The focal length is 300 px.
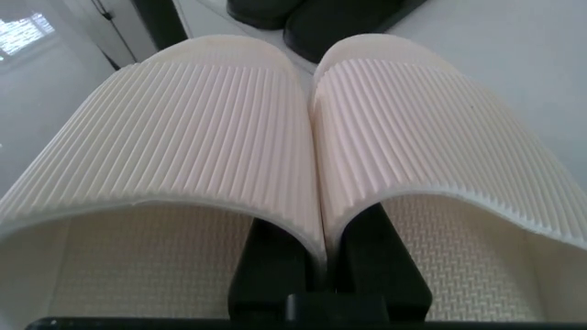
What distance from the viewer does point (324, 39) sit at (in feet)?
1.141

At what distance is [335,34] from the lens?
35.1cm

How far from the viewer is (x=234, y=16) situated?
40.4 centimetres
